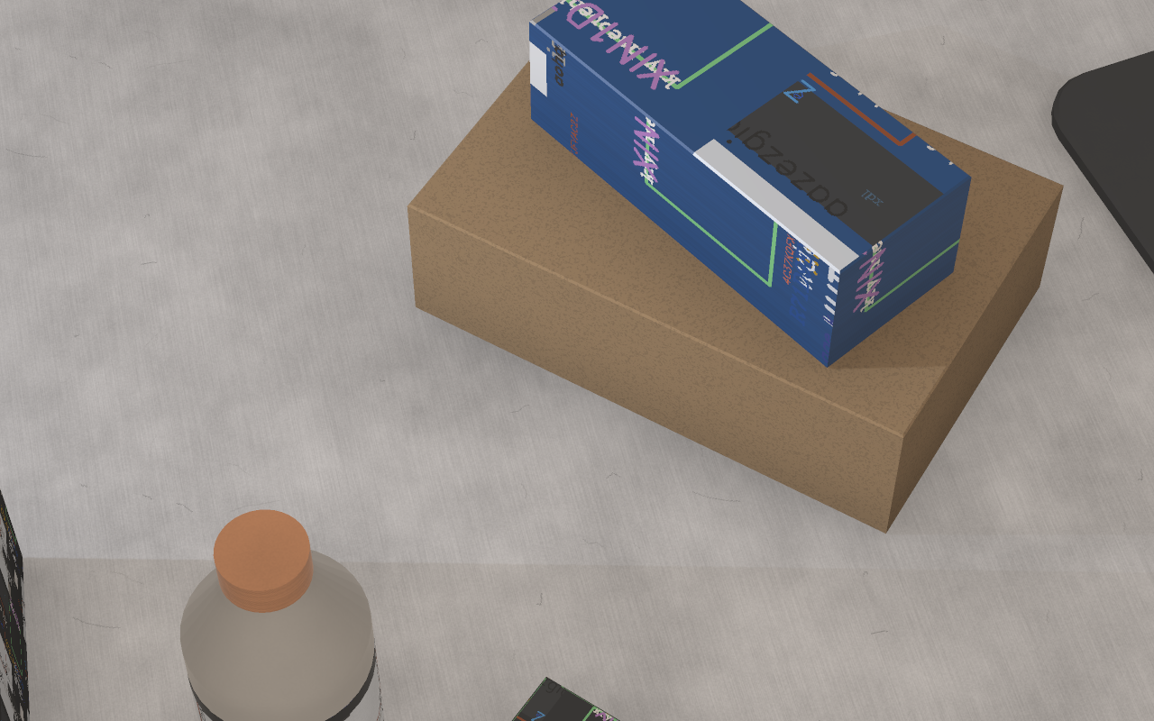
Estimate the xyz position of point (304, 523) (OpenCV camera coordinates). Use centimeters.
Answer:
(-10.5, 6.3, 97.0)

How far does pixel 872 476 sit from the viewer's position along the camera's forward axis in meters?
0.94

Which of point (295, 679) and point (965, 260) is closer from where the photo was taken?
point (295, 679)

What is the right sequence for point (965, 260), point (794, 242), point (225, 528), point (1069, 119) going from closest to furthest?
point (225, 528) < point (794, 242) < point (965, 260) < point (1069, 119)

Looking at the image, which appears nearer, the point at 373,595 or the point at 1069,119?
the point at 373,595

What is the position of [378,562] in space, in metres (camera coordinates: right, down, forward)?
(-0.076, 0.077, 0.959)

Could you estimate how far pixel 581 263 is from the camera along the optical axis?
0.96 metres

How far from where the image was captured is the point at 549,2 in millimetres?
1139

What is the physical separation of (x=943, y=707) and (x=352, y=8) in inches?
16.87

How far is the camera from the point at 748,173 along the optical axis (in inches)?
36.03

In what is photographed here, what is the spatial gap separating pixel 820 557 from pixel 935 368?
0.09m

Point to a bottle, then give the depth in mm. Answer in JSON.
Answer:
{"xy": [279, 630], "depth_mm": 791}

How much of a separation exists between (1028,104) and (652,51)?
0.742 feet

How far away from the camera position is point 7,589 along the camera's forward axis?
90.5 centimetres

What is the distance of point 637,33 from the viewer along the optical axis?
95.7 centimetres

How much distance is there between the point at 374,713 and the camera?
84.8 cm

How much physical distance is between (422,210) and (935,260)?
0.20 m

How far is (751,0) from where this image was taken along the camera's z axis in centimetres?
113.9
